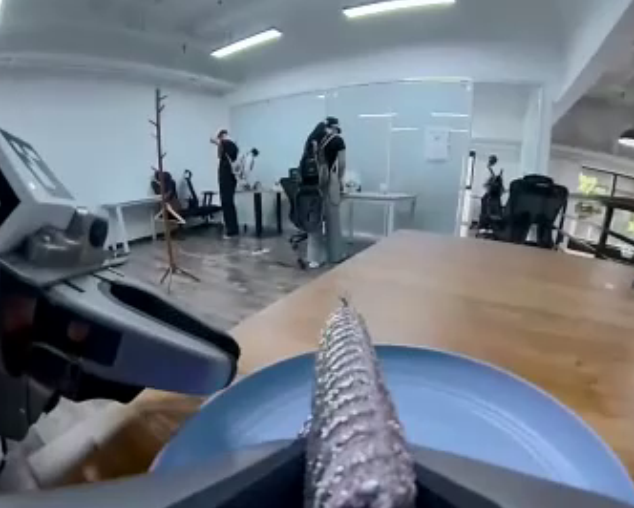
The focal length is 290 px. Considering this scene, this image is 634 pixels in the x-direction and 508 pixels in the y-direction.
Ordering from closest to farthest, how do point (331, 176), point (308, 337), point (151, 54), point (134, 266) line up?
1. point (308, 337)
2. point (331, 176)
3. point (134, 266)
4. point (151, 54)

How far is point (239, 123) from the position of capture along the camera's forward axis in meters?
5.106

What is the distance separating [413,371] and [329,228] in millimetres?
2821

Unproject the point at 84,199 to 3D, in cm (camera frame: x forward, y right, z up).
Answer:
(372.6, -342.8, 90.3)

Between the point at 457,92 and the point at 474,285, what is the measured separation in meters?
4.039

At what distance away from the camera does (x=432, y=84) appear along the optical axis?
11.652ft

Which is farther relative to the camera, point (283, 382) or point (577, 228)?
point (577, 228)

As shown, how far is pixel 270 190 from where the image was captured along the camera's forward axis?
4495 mm

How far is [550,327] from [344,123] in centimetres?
443.0

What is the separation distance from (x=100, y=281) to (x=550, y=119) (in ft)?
14.492

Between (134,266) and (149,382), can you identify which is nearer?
(149,382)

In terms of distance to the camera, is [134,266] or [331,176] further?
[134,266]

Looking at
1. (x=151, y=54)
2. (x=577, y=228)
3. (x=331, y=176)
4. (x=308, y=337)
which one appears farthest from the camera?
(x=577, y=228)

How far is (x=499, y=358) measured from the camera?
24.5 cm

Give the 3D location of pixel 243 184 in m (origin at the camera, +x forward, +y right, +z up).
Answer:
(4.645, -1.185, 1.137)

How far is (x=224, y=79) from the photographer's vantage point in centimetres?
481.5

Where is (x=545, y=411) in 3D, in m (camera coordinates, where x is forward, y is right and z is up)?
(0.147, 0.160, -0.106)

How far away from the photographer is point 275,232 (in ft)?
15.970

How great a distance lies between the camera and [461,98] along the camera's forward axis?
3412mm

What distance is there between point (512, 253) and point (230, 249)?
3.656 m

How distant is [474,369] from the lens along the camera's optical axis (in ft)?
0.658

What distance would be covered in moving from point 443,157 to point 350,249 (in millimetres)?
1786

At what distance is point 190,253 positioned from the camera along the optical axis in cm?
378.2
